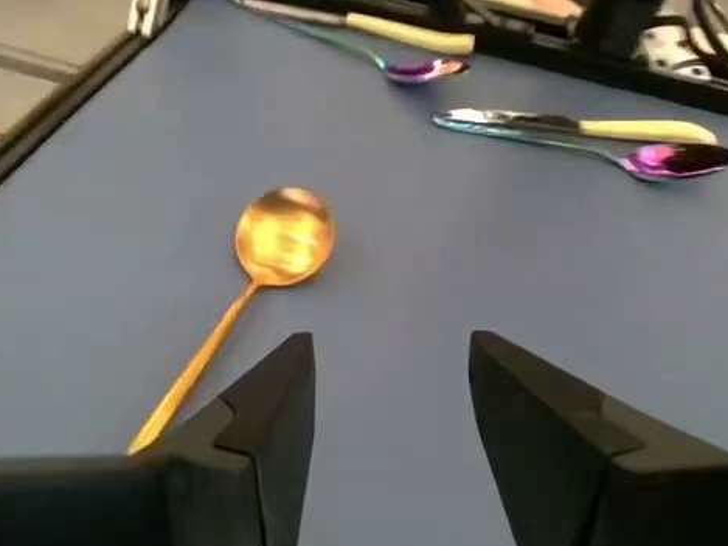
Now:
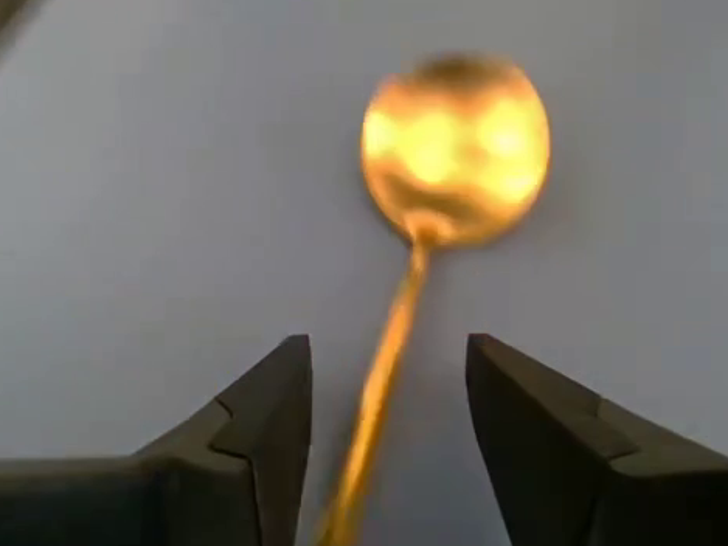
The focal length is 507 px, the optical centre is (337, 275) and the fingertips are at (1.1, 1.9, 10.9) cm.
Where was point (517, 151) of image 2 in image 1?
[315, 240]
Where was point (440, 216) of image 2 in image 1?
[270, 270]
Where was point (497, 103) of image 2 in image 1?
[301, 217]
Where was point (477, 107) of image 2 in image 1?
[291, 218]
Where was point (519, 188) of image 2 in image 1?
[314, 259]
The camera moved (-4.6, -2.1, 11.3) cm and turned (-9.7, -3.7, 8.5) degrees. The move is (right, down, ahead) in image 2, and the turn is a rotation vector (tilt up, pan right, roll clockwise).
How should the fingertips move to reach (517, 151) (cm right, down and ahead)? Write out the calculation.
In image 1: (315, 240)
Lens distortion: small
With the camera's turn undone = (315, 240) rotated by (9.7, 3.7, -8.5) degrees = (336, 154)
Parallax in x = 336 - 517 = -181 px
Pixels from centre = 336 - 337 = -1 px
Depth = (focal length * move right - pixels from centre * move ahead) / parallax = (507 * (-4.6) - (-1) * 11.3) / (-181) = (-2332.2 - (-11.3)) / (-181) = -2320.9 / (-181) = 12.8 cm
Right of the camera = (x - centre x) * depth / focal length = (517 - 337) * 12.8 / 507 = 4.5 cm
Down from the camera = (y - centre y) * depth / focal length = (151 - 275) * 12.8 / 507 = -3.1 cm
Offset = (right, down, depth) - fingertips = (4.5, -3.1, 12.8) - (1.1, 1.9, 10.9) = (3.4, -5.0, 1.9) cm
Would the fingertips close on that exact spot? no
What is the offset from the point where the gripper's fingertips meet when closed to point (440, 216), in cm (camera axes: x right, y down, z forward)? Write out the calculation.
In image 1: (270, 270)
Lens distortion: small
With the camera's turn undone = (270, 270) rotated by (9.7, 3.7, -8.5) degrees = (296, 191)
Parallax in x = 296 - 440 = -144 px
Pixels from centre = 296 - 337 = -41 px
Depth = (focal length * move right - pixels from centre * move ahead) / parallax = (507 * (-4.6) - (-41) * 11.3) / (-144) = (-2332.2 - (-463.3)) / (-144) = -1868.9 / (-144) = 13.0 cm
Right of the camera = (x - centre x) * depth / focal length = (440 - 337) * 13.0 / 507 = 2.6 cm
Down from the camera = (y - centre y) * depth / focal length = (216 - 275) * 13.0 / 507 = -1.5 cm
Offset = (right, down, depth) - fingertips = (2.6, -1.5, 13.0) - (1.1, 1.9, 10.9) = (1.5, -3.4, 2.1) cm
Would the fingertips close on that exact spot? no
